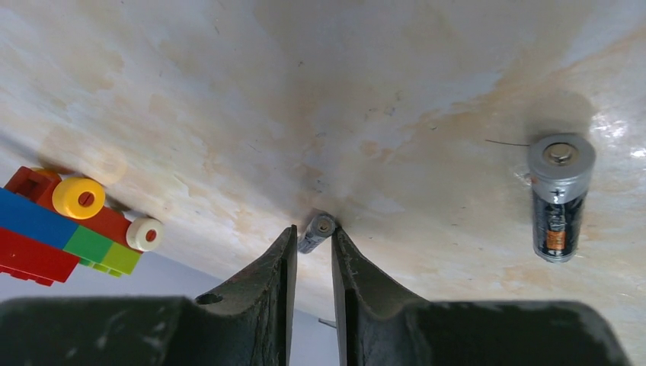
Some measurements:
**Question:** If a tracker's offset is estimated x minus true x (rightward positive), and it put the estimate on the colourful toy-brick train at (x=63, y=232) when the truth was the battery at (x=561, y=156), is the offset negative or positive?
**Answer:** negative

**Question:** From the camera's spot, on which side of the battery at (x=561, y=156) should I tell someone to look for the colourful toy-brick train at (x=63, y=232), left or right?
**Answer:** left

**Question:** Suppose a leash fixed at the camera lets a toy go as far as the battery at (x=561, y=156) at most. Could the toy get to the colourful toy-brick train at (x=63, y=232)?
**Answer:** no

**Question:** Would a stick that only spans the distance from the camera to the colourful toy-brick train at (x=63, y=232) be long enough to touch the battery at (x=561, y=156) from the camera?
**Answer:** yes

